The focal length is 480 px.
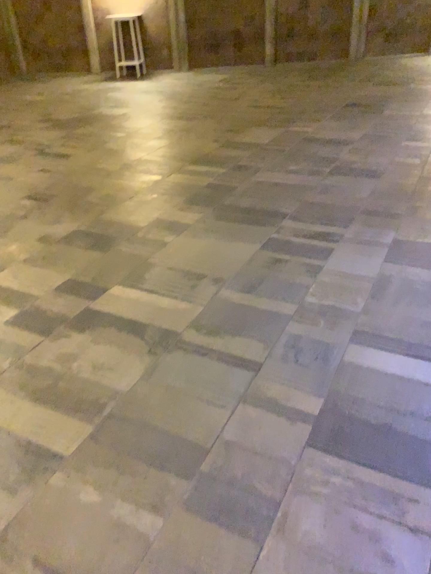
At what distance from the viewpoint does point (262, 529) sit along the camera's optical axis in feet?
4.81

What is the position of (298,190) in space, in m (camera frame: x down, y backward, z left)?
(-0.77, -4.05, -0.71)

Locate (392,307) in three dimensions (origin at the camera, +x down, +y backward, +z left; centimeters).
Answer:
(14, -248, -93)

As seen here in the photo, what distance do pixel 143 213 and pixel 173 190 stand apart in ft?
1.74

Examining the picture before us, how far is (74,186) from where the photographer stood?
446 cm

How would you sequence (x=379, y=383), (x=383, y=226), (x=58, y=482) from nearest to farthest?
(x=58, y=482)
(x=379, y=383)
(x=383, y=226)

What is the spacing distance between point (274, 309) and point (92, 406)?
1.05 m

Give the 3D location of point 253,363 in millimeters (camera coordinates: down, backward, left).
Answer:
(373, -2152, -177)

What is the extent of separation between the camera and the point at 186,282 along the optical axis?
9.17 ft

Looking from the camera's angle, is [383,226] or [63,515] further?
[383,226]

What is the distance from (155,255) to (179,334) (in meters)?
0.89

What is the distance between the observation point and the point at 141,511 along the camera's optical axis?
1533 millimetres

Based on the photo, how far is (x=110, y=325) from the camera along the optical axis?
245 cm

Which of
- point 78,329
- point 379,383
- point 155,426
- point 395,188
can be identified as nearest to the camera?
point 155,426

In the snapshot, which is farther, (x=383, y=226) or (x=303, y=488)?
(x=383, y=226)

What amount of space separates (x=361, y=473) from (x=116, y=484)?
0.83 m

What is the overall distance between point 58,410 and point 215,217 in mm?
2066

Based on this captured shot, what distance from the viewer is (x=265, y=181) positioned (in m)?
4.29

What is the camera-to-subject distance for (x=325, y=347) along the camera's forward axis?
2227mm

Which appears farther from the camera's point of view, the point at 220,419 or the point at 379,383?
the point at 379,383

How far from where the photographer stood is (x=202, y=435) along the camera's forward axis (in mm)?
1803

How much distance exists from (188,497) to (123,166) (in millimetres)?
3950

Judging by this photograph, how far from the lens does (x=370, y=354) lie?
217 cm
